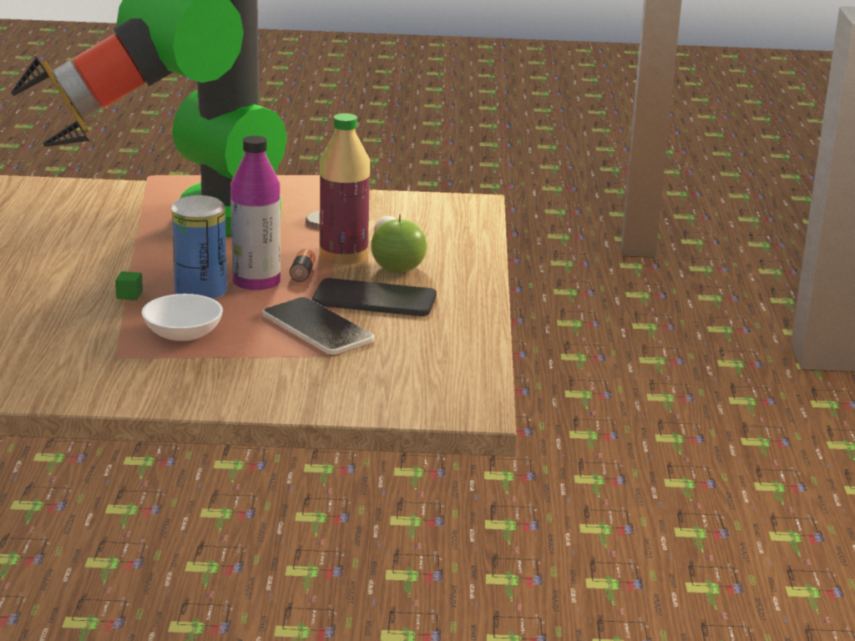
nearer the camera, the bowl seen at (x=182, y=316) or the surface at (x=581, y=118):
The bowl seen at (x=182, y=316).
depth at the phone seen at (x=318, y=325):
2.0 metres.
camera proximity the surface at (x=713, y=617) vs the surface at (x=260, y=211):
The surface at (x=260, y=211).
